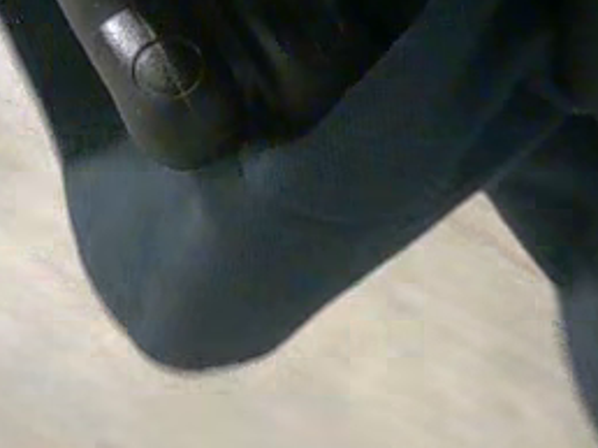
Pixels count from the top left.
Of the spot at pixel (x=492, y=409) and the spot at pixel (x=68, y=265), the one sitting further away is the spot at pixel (x=68, y=265).
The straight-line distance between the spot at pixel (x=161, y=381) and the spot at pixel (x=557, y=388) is 0.277 m.
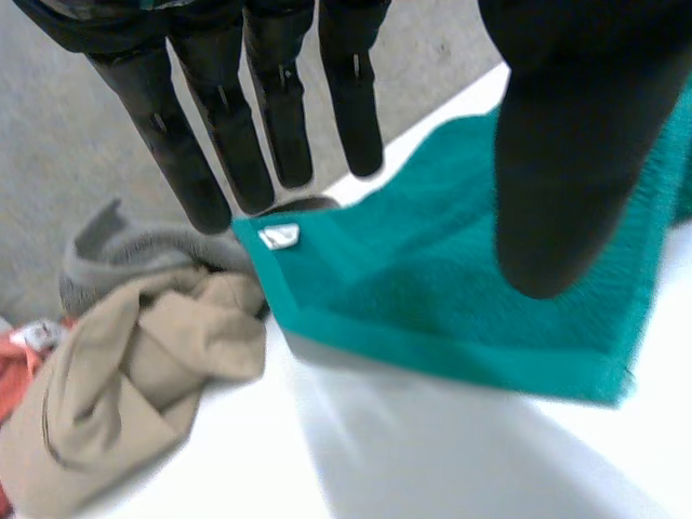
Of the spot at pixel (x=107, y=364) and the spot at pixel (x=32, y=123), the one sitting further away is the spot at pixel (x=32, y=123).
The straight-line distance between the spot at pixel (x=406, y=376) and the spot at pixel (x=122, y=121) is 0.556 m.
